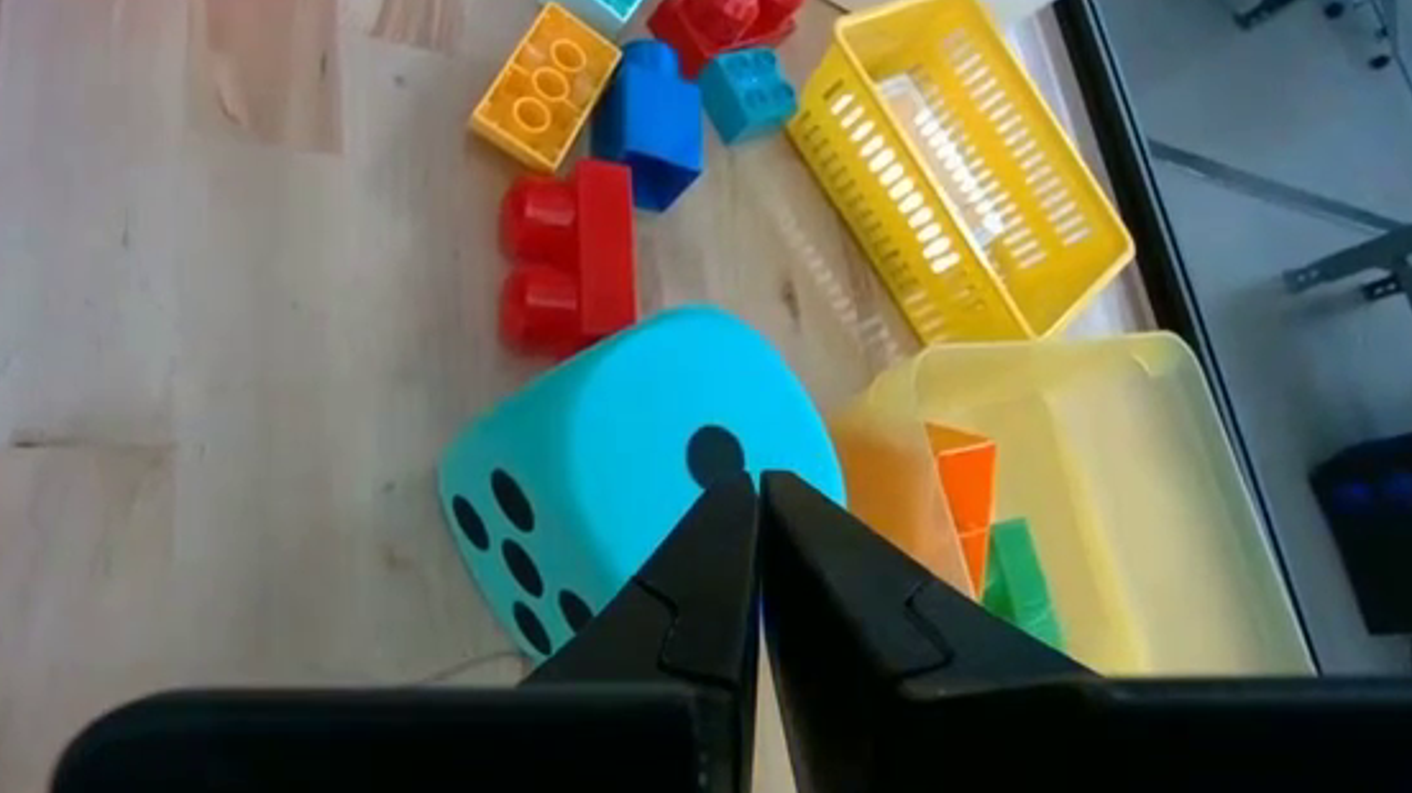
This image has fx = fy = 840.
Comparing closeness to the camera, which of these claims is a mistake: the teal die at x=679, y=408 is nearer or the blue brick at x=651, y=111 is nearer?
the blue brick is nearer
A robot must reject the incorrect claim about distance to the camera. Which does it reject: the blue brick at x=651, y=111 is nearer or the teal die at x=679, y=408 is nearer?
the blue brick is nearer
